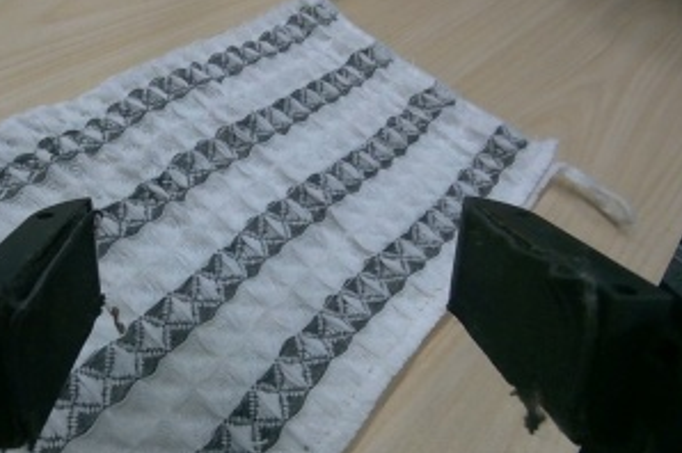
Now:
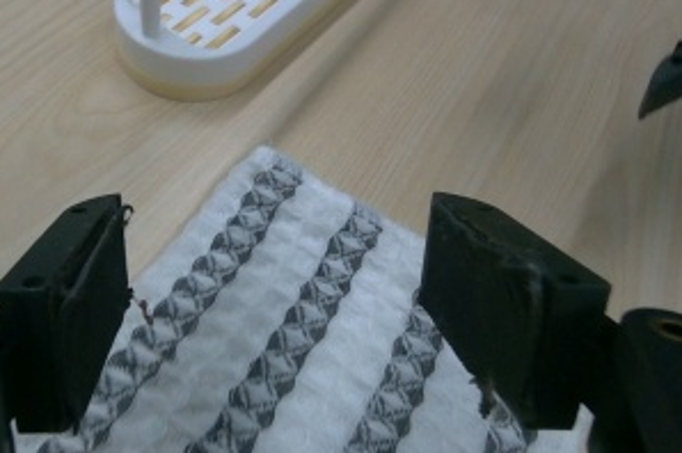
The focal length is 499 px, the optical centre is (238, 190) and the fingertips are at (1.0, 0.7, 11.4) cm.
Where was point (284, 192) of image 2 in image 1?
[323, 21]
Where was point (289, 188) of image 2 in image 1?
[326, 20]
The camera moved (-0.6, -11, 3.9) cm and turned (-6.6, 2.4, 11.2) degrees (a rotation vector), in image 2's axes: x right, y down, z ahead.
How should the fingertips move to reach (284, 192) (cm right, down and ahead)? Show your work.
Same point in image 1: (323, 21)
Lens distortion: small
With the camera's turn undone = (323, 21) rotated by (6.6, -2.4, -11.2) degrees = (264, -57)
Parallax in y = -57 - 192 = -249 px
Pixels from centre = -57 - 190 = -247 px
Depth = (focal length * move down - pixels from centre * move ahead) / parallax = (499 * (-11) - (-247) * 3.9) / (-249) = (-5489 - (-963.3)) / (-249) = -4525.7 / (-249) = 18.2 cm
Right of the camera = (x - centre x) * depth / focal length = (284 - 238) * 18.2 / 499 = 1.7 cm
Down from the camera = (y - centre y) * depth / focal length = (192 - 190) * 18.2 / 499 = 0.1 cm
From the fingertips = (right, down, depth) - fingertips = (1.7, 0.1, 18.2) - (1.0, 0.7, 11.4) = (0.7, -0.6, 6.8) cm
Is that point where the fingertips would close? no
